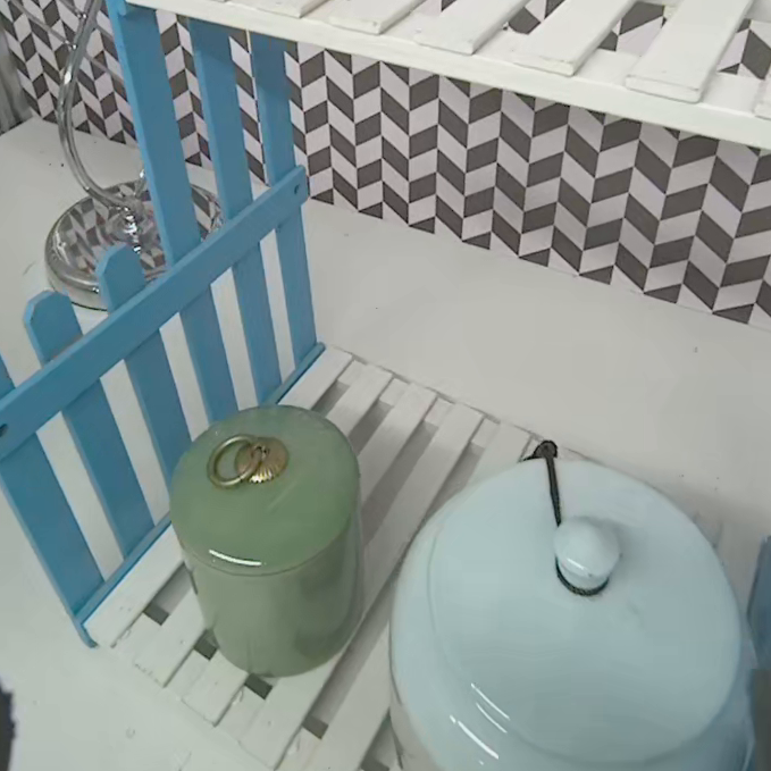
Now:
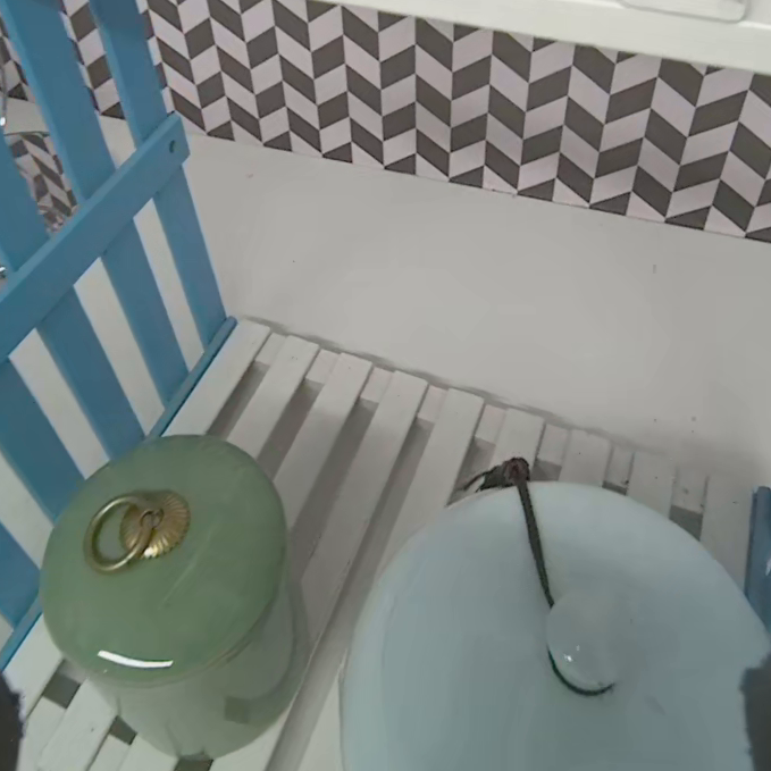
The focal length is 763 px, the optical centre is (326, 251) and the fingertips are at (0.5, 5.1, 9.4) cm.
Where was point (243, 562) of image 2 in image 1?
[324, 503]
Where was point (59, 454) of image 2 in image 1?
[179, 419]
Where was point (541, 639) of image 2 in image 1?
[550, 549]
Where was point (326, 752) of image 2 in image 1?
[370, 682]
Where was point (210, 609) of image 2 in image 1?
[296, 529]
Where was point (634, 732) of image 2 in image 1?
[615, 625]
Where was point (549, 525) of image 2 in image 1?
[565, 481]
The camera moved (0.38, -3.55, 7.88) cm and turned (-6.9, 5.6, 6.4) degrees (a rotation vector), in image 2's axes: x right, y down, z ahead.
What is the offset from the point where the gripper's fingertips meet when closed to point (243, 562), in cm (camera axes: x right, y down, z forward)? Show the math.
Same point in image 1: (324, 503)
Lens distortion: small
Corrected for the turn = (324, 503) rotated by (6.9, -5.6, -6.4) degrees = (273, 408)
Parallax in y = 408 − 562 = -154 px
Pixels from centre = 408 − 251 = 157 px
Depth = (focal length × move down − pixels from centre × move ahead) ÷ parallax = (763 × (-3.55) − 157 × 7.88) ÷ (-154) = (-2708.65 − 1237.16) ÷ (-154) = -3945.81 ÷ (-154) = 25.6 cm
Right of the camera ≈ -2.8 cm
Down from the camera ≈ 9.7 cm
From the fingertips = (right, down, depth) − fingertips = (-2.8, 9.7, 25.6) − (0.5, 5.1, 9.4) = (-3.3, 4.6, 16.2) cm
Is that point where the fingertips would close? no
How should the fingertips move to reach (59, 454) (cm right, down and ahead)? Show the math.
Same point in image 1: (179, 419)
Lens distortion: small
Corrected for the turn = (179, 419) rotated by (6.9, -5.6, -6.4) degrees = (119, 347)
Parallax in y = 347 − 454 = -107 px
Pixels from centre = 347 − 251 = 96 px
Depth = (focal length × move down − pixels from centre × move ahead) ÷ parallax = (763 × (-3.55) − 96 × 7.88) ÷ (-107) = (-2708.65 − 756.48) ÷ (-107) = -3465.13 ÷ (-107) = 32.4 cm
Right of the camera ≈ -11.4 cm
Down from the camera ≈ 8.1 cm
From the fingertips = (right, down, depth) − fingertips = (-11.4, 8.1, 32.4) − (0.5, 5.1, 9.4) = (-11.9, 3.0, 23.0) cm
Is that point where the fingertips would close? no
